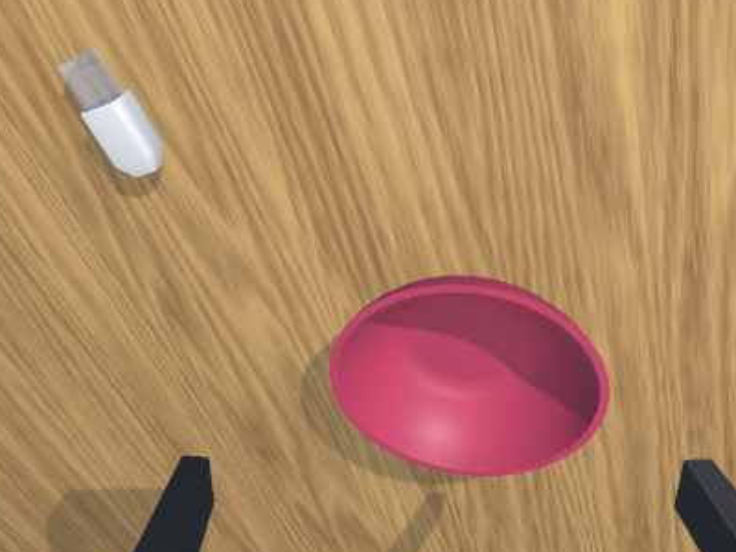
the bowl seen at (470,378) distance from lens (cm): 25
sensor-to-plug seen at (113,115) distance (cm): 20
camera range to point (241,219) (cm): 23
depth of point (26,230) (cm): 25
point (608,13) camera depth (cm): 17
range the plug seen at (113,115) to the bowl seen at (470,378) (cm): 16
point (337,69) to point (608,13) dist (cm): 7
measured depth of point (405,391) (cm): 26
